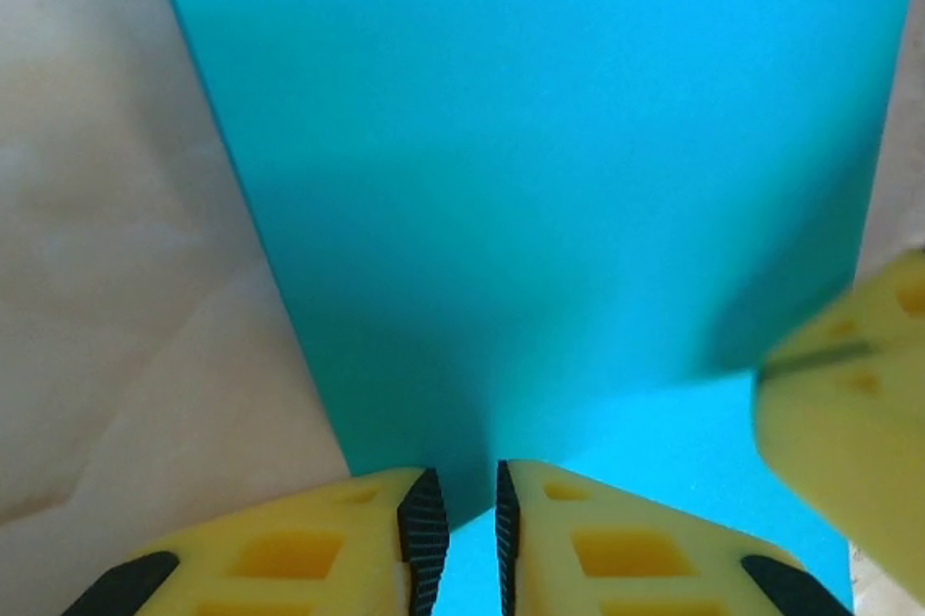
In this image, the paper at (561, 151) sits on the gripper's right.
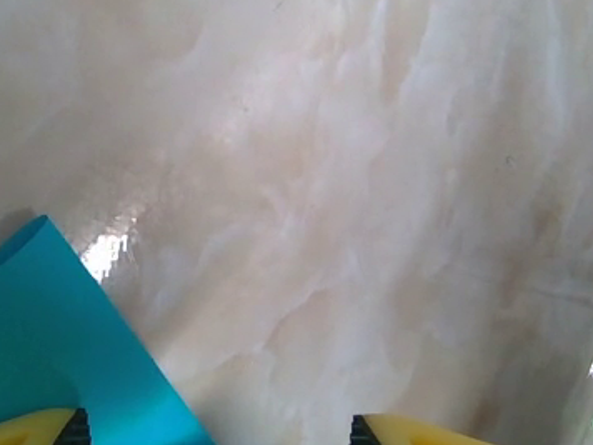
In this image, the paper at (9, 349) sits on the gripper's left.
